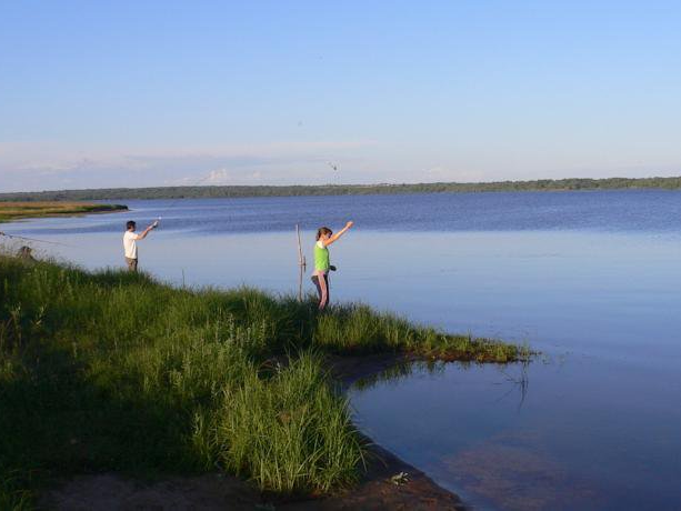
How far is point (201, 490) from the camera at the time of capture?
23.0 ft

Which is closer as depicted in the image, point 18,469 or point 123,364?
point 18,469

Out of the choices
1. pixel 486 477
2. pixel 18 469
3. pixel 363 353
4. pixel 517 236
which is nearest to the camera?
pixel 18 469

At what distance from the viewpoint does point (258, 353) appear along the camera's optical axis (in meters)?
10.5

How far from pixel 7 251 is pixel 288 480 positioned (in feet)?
38.6

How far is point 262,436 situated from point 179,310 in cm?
414

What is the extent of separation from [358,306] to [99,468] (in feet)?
25.9

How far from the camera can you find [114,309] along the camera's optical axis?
11.6 m

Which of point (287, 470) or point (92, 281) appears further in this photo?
point (92, 281)

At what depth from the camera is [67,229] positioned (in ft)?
195

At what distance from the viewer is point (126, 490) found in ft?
22.3

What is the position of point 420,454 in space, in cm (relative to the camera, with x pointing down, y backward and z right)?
(212, -881, 85)

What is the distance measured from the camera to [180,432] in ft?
25.2

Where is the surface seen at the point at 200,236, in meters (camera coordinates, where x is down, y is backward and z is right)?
(-1.15, -49.23, -8.26)

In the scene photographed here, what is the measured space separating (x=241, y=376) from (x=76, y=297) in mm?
4765

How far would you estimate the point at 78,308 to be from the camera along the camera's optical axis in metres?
11.7

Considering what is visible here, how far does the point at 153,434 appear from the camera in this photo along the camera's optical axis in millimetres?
7599

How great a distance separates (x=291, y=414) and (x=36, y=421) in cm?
230

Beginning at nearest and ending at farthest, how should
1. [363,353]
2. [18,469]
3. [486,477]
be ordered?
1. [18,469]
2. [486,477]
3. [363,353]

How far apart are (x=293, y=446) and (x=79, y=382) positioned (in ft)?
8.58

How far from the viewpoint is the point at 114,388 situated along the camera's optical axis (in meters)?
8.45

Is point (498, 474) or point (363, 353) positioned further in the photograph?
point (363, 353)

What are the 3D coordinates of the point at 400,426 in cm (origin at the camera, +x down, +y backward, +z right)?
(204, -991, 72)
